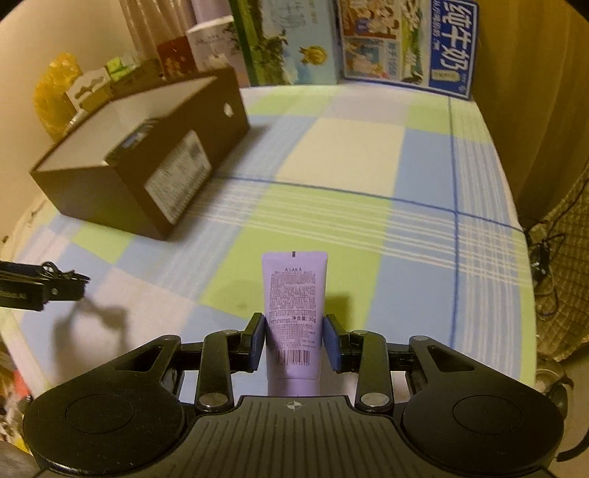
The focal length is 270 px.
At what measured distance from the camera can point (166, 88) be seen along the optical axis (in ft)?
1.252

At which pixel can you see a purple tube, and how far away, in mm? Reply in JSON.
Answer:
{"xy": [293, 313], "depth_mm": 138}

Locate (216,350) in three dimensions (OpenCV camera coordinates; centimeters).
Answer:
(-2.6, 3.2, 8.4)

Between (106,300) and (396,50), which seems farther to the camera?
(396,50)

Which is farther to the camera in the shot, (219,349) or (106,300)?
(106,300)

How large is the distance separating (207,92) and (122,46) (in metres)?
1.975

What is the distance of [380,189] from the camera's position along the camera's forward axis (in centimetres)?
29.7

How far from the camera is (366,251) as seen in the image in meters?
0.252

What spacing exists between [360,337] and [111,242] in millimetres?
350

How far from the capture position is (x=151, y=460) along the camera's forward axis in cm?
3.4

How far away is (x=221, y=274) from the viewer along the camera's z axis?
259 millimetres

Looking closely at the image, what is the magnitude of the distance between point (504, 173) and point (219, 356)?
40.3cm

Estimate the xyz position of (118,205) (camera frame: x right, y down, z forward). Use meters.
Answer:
(-0.202, -0.055, 0.264)

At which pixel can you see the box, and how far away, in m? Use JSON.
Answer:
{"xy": [147, 162], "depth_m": 0.242}

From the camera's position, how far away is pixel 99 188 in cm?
24.9

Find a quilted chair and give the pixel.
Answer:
(563, 276)

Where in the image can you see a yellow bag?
(55,96)

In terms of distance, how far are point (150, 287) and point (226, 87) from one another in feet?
0.936

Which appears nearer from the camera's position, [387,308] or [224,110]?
[387,308]

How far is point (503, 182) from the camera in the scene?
0.278 meters

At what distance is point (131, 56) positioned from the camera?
1.005m
